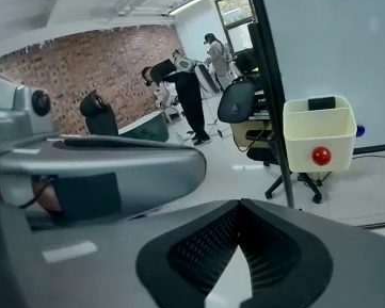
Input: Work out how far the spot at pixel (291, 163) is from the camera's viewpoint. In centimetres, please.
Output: ~24.3 centimetres.
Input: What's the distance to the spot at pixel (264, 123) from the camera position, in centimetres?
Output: ~79.1 centimetres.
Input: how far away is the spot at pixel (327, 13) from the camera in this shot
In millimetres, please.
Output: ~132 millimetres.
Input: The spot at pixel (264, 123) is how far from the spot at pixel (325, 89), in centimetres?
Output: ~59.3 centimetres.
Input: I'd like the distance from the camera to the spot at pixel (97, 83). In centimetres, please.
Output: ~281.6 centimetres.
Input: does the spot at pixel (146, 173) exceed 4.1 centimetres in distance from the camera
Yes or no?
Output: Yes.
